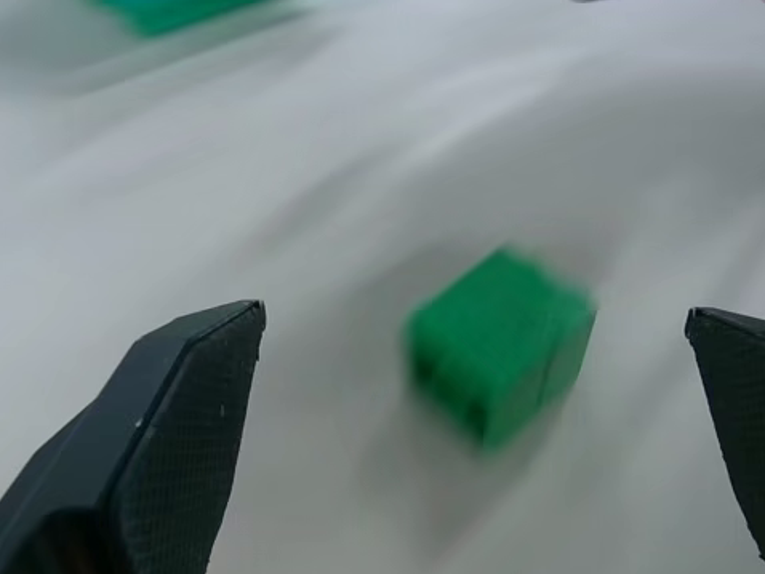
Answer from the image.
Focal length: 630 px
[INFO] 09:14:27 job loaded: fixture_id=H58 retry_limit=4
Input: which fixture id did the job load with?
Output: The job loaded with fixture id H58.
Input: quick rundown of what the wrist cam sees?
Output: A green block sits on a pale, slightly uneven-looking surface, with a dark textured gripper finger on either side of the view. Another green object is partly visible at the top left. The picture is blurry, especially in the background.
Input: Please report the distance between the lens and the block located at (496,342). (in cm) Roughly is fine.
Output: about 16 centimeters
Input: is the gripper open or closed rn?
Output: It's open, with nothing held between the fingers.
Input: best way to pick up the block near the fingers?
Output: Grip it squarely on opposite flat sides.
